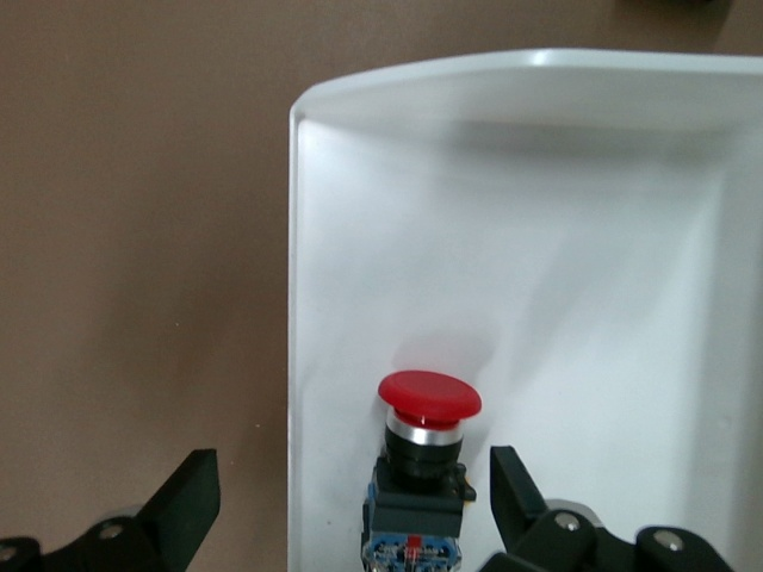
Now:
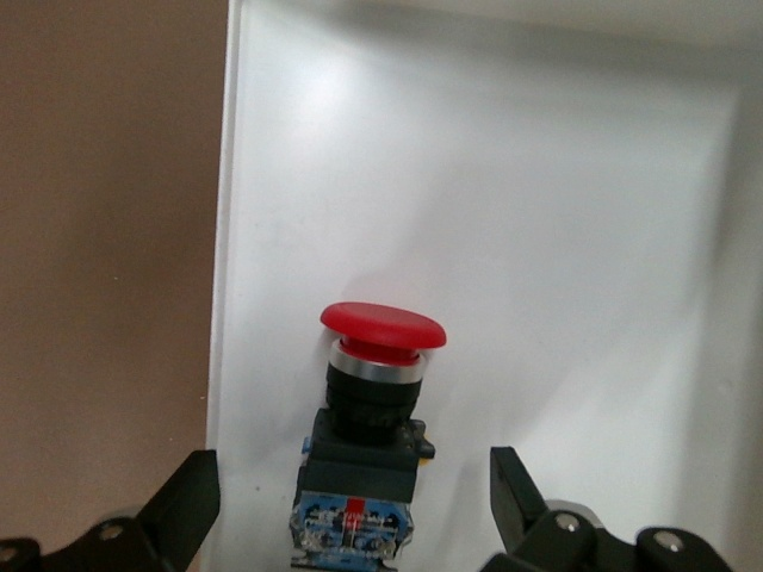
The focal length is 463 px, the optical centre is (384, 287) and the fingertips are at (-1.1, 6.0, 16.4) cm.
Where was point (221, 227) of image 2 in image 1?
[291, 316]
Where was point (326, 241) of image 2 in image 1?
[374, 319]
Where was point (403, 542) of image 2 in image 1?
[454, 568]
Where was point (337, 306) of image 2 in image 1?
[391, 380]
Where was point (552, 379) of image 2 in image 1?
[571, 423]
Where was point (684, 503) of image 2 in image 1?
[691, 519]
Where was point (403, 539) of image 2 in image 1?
[453, 565]
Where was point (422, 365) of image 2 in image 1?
[462, 425]
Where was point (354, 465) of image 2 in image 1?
[411, 510]
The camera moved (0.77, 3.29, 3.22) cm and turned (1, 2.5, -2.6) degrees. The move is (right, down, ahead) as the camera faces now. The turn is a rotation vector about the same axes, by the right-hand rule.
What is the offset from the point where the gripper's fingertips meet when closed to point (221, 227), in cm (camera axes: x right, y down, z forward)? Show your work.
In image 1: (291, 316)
Lens distortion: small
Without the rotation = (291, 316) rotated by (-1, -2.5, 2.6) degrees = (268, 320)
Shift in y = 320 − 227 = 93 px
Pixels from centre = 320 − 287 = 33 px
Depth = (focal length × move down − pixels from centre × move ahead) / shift = (463 × 3.29 − 33 × 3.22) / 93 = (1523.27 − 106.26) / 93 = 1417.01 / 93 = 15.2 cm
Right of the camera = (x − centre x) × depth / focal length = (221 − 384) × 15.2 / 463 = -5.4 cm
Down from the camera = (y − centre y) × depth / focal length = (227 − 287) × 15.2 / 463 = -2.0 cm
From the fingertips = (right, down, depth) − fingertips = (-5.4, -2.0, 15.2) − (-1.1, 6.0, 16.4) = (-4.3, -8.0, -1.2) cm
Between the fingers? no
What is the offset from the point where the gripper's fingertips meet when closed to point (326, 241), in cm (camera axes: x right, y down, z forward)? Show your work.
In image 1: (374, 319)
Lens distortion: small
Without the rotation = (374, 319) rotated by (-1, -2.5, 2.6) degrees = (352, 326)
Shift in y = 326 − 241 = 85 px
Pixels from centre = 326 − 287 = 39 px
Depth = (focal length × move down − pixels from centre × move ahead) / shift = (463 × 3.29 − 39 × 3.22) / 85 = (1523.27 − 125.58) / 85 = 1397.69 / 85 = 16.4 cm
Right of the camera = (x − centre x) × depth / focal length = (326 − 384) × 16.4 / 463 = -2.1 cm
Down from the camera = (y − centre y) × depth / focal length = (241 − 287) × 16.4 / 463 = -1.6 cm
From the fingertips = (right, down, depth) − fingertips = (-2.1, -1.6, 16.4) − (-1.1, 6.0, 16.4) = (-1.0, -7.6, 0.0) cm
Between the fingers? no
